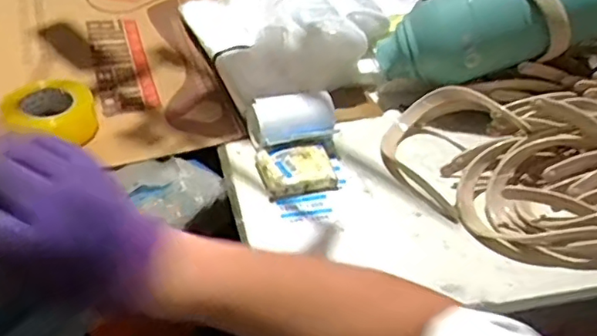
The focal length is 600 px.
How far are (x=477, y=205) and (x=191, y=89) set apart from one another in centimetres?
49.9

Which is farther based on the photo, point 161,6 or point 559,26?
point 161,6

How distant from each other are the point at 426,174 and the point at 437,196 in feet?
0.114

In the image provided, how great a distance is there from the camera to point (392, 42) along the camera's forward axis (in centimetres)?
97.1

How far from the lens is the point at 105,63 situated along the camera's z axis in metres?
1.086

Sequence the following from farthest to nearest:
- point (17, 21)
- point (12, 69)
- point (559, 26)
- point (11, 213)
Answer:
1. point (17, 21)
2. point (12, 69)
3. point (559, 26)
4. point (11, 213)

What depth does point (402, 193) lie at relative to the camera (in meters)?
0.848

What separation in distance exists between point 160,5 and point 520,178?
30.43 inches

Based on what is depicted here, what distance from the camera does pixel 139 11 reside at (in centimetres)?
119.8

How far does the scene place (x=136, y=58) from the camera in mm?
1092

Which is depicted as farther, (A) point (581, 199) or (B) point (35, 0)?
(B) point (35, 0)

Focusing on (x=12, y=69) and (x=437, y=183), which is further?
(x=12, y=69)

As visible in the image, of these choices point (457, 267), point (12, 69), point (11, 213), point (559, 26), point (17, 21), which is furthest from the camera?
point (17, 21)

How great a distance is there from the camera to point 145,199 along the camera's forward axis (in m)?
0.833

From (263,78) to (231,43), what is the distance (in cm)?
19.0

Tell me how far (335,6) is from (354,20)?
0.057 m

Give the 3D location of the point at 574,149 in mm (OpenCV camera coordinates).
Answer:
(385, -26, 843)

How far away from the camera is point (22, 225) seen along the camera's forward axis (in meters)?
0.306

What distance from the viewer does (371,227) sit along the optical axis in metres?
0.786

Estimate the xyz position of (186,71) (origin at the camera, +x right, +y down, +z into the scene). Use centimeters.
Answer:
(-19.9, -17.1, 106.9)

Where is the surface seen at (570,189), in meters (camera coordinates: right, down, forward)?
(0.342, 0.027, 0.759)

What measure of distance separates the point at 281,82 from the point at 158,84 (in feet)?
0.773

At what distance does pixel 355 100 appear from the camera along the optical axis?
1.061 metres
